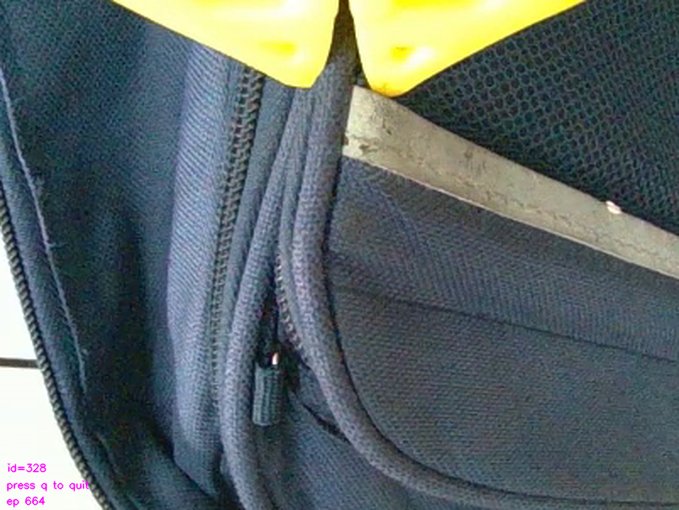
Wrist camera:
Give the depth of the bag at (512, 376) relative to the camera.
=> approx. 0.126 meters
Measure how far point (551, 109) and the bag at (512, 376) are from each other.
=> approx. 0.050 meters
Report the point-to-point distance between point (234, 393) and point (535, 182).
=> approx. 0.064 meters
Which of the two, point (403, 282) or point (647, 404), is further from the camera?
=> point (647, 404)
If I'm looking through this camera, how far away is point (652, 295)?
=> approx. 0.137 meters
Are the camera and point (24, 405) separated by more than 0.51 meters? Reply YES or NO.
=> NO
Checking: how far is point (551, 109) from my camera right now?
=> approx. 0.119 meters
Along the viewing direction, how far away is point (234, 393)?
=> approx. 0.115 meters
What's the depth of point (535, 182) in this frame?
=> approx. 0.117 meters
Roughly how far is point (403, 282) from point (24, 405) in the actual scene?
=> approx. 0.182 meters
